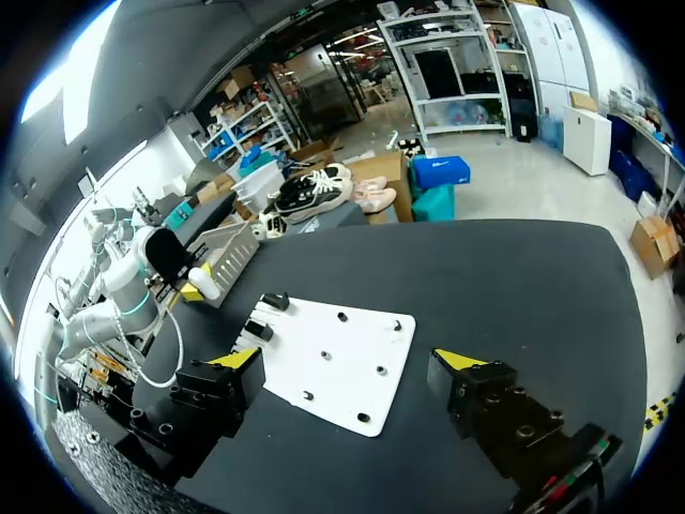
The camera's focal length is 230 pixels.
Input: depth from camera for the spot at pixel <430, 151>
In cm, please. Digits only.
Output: 144
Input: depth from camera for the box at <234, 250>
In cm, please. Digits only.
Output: 52
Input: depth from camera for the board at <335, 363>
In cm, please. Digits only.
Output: 28
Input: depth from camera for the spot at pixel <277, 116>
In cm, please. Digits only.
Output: 279
